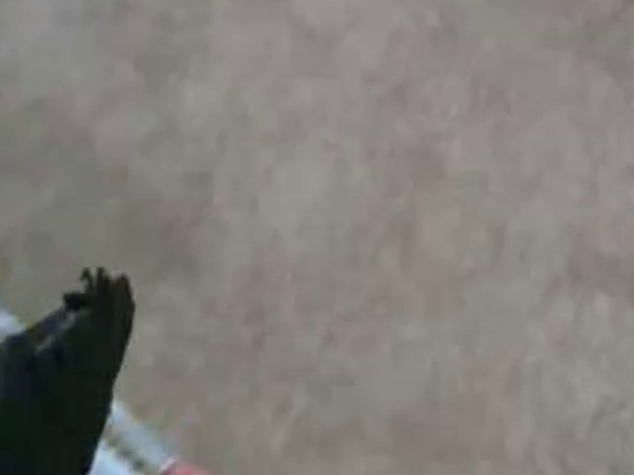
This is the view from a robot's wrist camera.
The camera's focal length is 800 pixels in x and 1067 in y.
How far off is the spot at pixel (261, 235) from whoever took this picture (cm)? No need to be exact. 44 centimetres
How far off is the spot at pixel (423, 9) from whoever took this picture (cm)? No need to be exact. 58 centimetres
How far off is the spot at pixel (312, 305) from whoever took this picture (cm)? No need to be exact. 41 centimetres
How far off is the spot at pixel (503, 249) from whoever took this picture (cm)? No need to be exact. 42 centimetres
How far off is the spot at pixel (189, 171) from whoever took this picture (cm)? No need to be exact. 47 centimetres
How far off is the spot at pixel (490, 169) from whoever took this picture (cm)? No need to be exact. 47 centimetres
